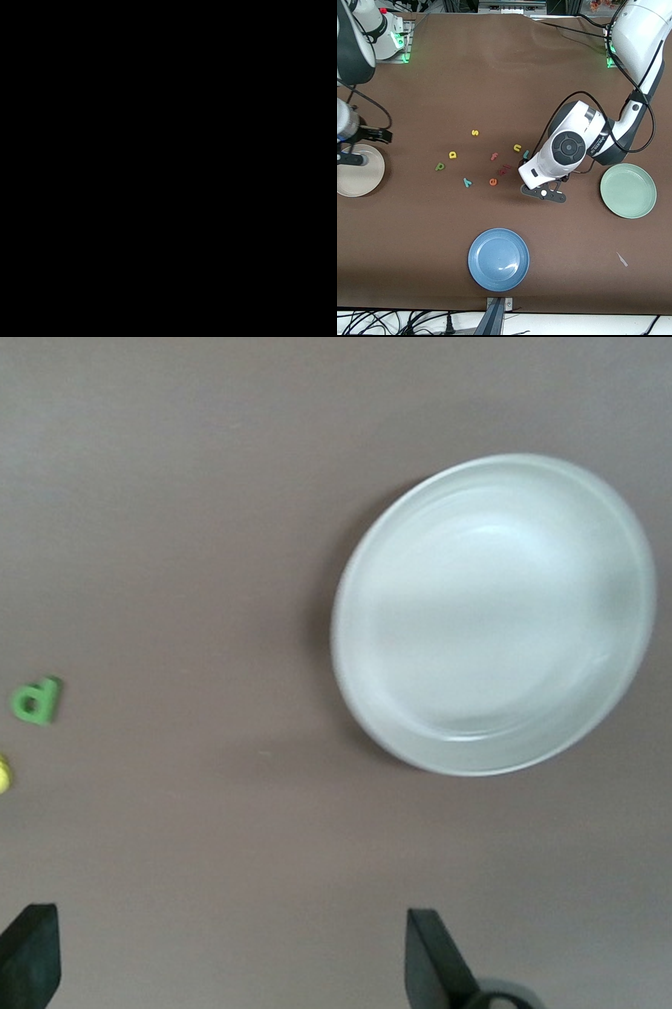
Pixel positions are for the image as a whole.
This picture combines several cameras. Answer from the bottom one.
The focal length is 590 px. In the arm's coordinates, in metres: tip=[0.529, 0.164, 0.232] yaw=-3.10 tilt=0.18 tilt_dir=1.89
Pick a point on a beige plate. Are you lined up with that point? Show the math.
Beige plate: at (495, 613)
Spot straight below the gripper: (237, 696)
Gap right in the image ≈ 0.165 m
Gap up in the image ≈ 0.053 m
Image right, in the arm's axes = (cos(yaw), sin(yaw)) = (cos(-3.10), sin(-3.10)) = (-0.999, -0.042)
Image up, in the arm's axes = (-sin(yaw), cos(yaw)) = (0.042, -0.999)
Move = gap right * image right + gap up * image up = 0.165 * (-0.999, -0.042) + 0.053 * (0.042, -0.999) = (-0.163, -0.060) m
New position = tip + move = (0.529, 0.164) + (-0.163, -0.060) = (0.366, 0.104) m
Length of the move = sqrt((-0.163)^2 + (-0.060)^2) = 0.174 m
Lined up (within 0.02 m)? 0.174 >= 0.02, so no
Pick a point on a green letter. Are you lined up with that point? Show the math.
Green letter: at (36, 700)
Spot straight below the gripper: (237, 696)
Gap right in the image ≈ -0.132 m
Gap up in the image ≈ 0.000 m
Image right, in the arm's axes = (cos(yaw), sin(yaw)) = (cos(-3.10), sin(-3.10)) = (-0.999, -0.042)
Image up, in the arm's axes = (-sin(yaw), cos(yaw)) = (0.042, -0.999)
Move = gap right * image right + gap up * image up = -0.132 * (-0.999, -0.042) + 0.000 * (0.042, -0.999) = (0.132, 0.006) m
New position = tip + move = (0.529, 0.164) + (0.132, 0.006) = (0.661, 0.170) m
Length of the move = sqrt(0.132^2 + 0.006^2) = 0.132 m
Lined up (within 0.02 m)? 0.132 >= 0.02, so no
